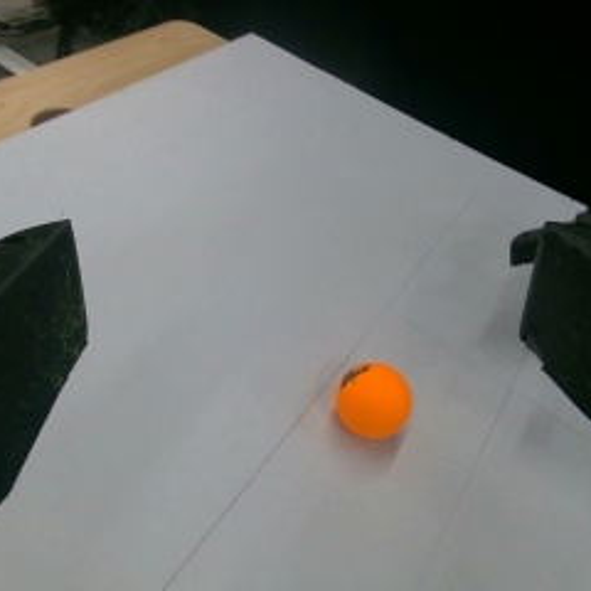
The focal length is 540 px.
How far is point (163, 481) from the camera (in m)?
0.26
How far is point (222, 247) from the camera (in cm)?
36.7
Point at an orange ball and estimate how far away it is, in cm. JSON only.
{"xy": [373, 400], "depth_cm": 26.9}
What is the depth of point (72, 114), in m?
0.44
